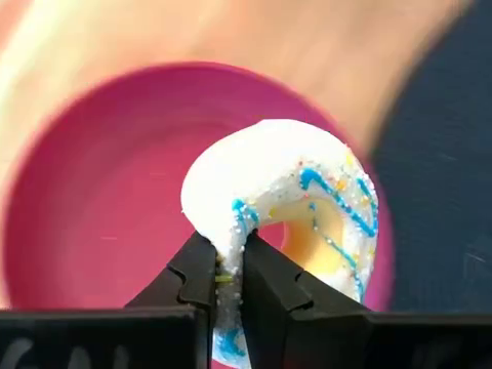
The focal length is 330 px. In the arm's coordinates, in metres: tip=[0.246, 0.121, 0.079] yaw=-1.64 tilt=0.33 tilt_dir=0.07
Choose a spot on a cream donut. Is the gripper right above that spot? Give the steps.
Cream donut: at (279, 173)
Where the gripper would land: (226, 218)
Gap right in the image ≈ 0.013 m
Gap up in the image ≈ 0.023 m
Image right, in the arm's axes = (cos(yaw), sin(yaw)) = (cos(-1.64), sin(-1.64)) = (-0.069, -0.998)
Image up, in the arm's axes = (-sin(yaw), cos(yaw)) = (0.998, -0.069)
Move = gap right × image right + gap up × image up = 0.013 × (-0.069, -0.998) + 0.023 × (0.998, -0.069) = (0.022, -0.015) m
Goal = tip + move = (0.246, 0.121) + (0.022, -0.015) = (0.268, 0.106) m
Length of the move = √(0.022² + (-0.015)²) = 0.027 m
Lined up (within 0.02 m)? 0.027 ≥ 0.02, so no
